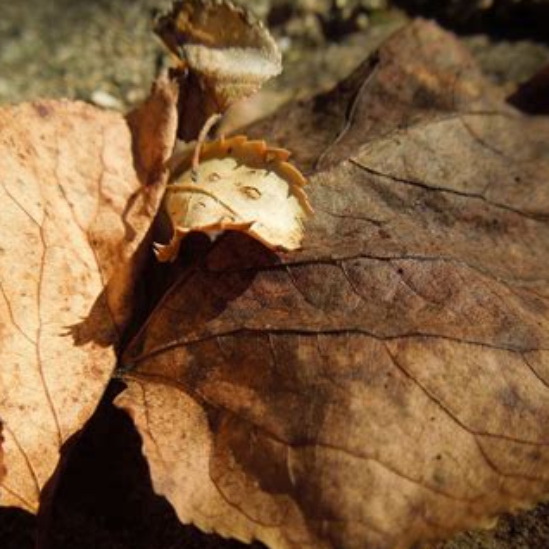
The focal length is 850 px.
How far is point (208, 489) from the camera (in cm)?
10.9
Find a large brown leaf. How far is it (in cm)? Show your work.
Pixel: (45, 266)
Edges: (11, 504), (69, 104)
Apparent size = sqrt((69 - 11)^2 + (504 - 104)^2) = 404 px
Real size ≈ 5.8 cm
Depth = focal length * real size / apparent size = 850 * 5.8 / 404 = 12.2 cm
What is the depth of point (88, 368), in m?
0.120
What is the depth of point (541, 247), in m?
0.131
